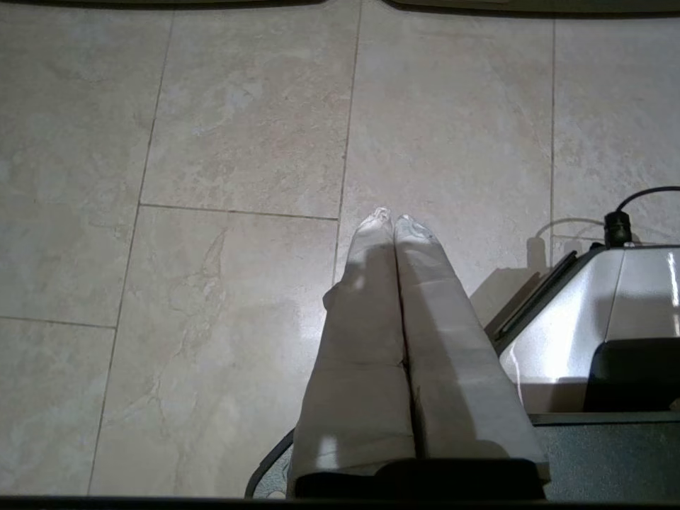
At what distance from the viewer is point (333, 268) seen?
2.417 feet

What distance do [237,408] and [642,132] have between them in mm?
778

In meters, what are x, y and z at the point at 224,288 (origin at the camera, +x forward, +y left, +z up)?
(0.745, 0.187, -0.053)

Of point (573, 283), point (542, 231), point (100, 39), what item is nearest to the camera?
point (573, 283)

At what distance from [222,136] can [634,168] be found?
2.225 ft

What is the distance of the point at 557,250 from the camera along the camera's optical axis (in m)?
0.71

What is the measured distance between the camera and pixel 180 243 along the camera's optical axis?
0.77 m

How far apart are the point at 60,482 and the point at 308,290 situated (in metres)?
0.48

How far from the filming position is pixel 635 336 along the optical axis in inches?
17.19

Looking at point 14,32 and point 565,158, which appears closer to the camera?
point 565,158

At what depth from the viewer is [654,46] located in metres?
0.76

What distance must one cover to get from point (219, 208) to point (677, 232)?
0.73 metres

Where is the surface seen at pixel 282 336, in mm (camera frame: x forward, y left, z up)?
(722, 92, -126)

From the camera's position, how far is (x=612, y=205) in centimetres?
71.9

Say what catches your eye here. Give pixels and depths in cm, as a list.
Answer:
- tiled floor (236,127): 79.9 cm
- grey base housing (676,283): 44.3 cm

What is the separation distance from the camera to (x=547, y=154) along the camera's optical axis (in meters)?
0.74

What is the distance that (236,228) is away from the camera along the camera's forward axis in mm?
764

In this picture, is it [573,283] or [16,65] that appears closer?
[573,283]
